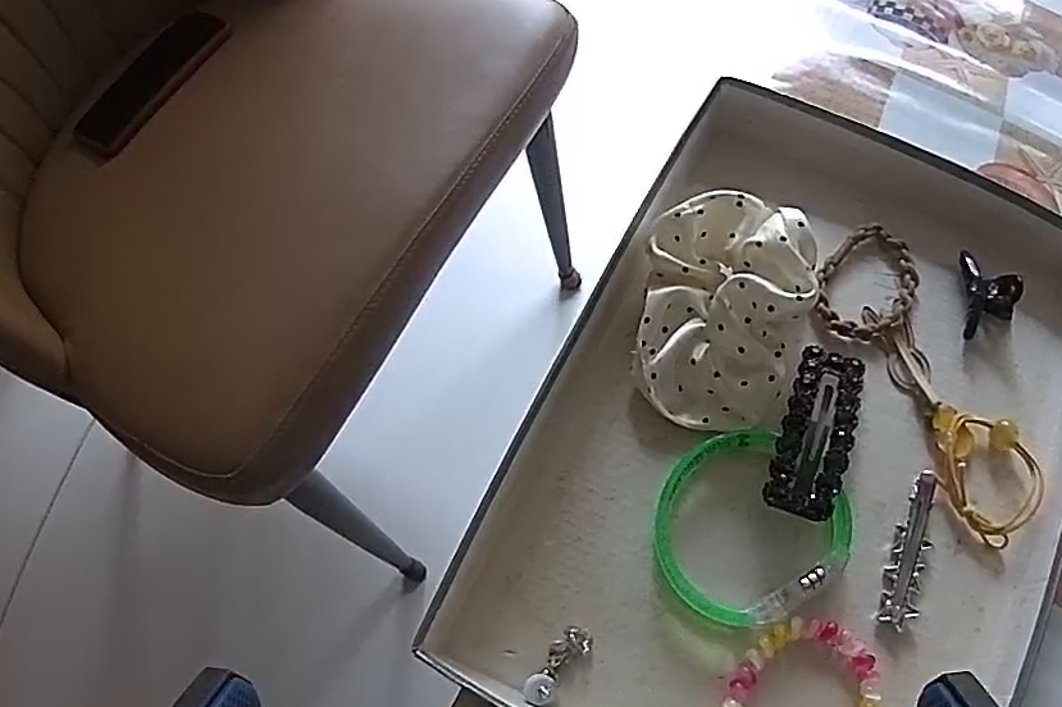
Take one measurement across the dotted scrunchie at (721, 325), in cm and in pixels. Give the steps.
Actual size: about 9.9 cm
Edge pixels: (713, 432), (746, 192)
Apparent size = sqrt((746 - 713)^2 + (432 - 192)^2) = 242 px
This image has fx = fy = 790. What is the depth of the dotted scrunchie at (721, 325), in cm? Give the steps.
Distance = focal length * actual size / apparent size = 790 * 9.9 / 242 = 32.3 cm
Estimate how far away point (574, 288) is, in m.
1.006
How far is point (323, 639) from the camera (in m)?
0.880
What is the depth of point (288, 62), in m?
0.573
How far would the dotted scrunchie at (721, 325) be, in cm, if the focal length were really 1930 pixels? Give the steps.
Distance = focal length * actual size / apparent size = 1930 * 9.9 / 242 = 79.0 cm
